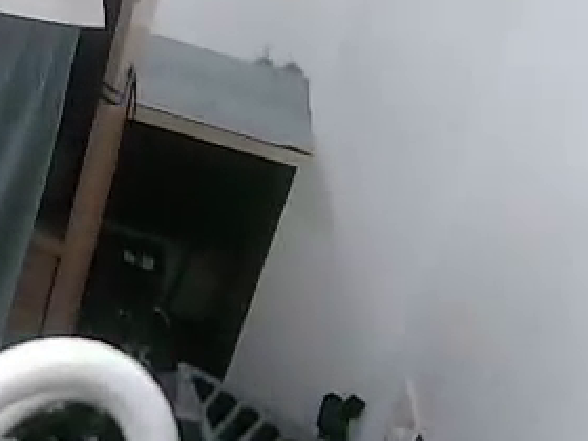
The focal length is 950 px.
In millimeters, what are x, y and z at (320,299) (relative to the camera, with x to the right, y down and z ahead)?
(45, 136, 1648)

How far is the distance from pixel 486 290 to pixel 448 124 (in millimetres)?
340

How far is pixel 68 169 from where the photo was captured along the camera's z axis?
116.2 cm

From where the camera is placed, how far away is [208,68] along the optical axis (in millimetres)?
1526

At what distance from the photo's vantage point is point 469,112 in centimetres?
151.8

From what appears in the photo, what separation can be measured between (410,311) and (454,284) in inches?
6.82

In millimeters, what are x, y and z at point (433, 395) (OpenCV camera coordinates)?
(199, 251, 1381)

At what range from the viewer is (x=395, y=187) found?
5.159 ft

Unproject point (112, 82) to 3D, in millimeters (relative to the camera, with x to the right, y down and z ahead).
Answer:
(-218, -165, 1129)

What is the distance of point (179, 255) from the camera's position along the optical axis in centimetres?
154.1

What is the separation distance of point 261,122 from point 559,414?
0.58 m

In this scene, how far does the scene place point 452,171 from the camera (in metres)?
1.54

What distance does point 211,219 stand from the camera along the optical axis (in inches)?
59.39

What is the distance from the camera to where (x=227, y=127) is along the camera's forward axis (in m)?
1.30

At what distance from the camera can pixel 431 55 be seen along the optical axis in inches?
59.55
